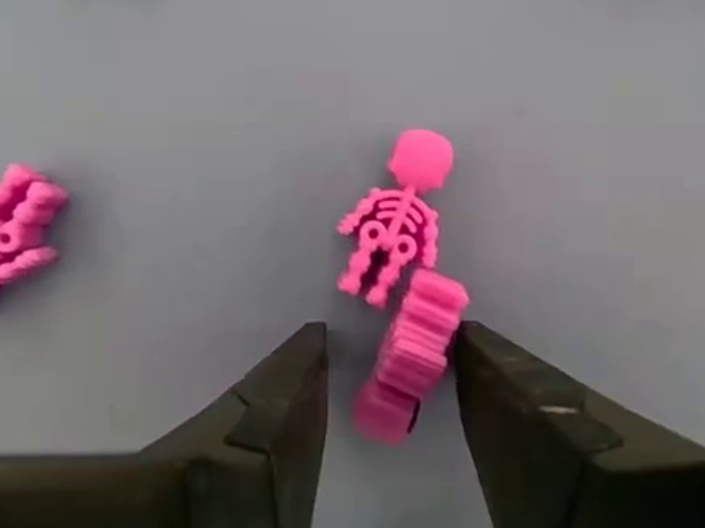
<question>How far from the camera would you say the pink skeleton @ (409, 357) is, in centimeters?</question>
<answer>about 9.6 centimeters</answer>
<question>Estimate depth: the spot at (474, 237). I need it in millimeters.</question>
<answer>about 111 millimeters</answer>
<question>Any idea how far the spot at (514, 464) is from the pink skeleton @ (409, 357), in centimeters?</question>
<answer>about 2.5 centimeters</answer>
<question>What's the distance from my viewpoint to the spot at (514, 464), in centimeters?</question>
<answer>about 8.3 centimeters</answer>
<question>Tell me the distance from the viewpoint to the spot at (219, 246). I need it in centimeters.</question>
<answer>about 11.1 centimeters</answer>
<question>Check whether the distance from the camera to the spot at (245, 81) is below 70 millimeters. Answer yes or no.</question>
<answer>no</answer>
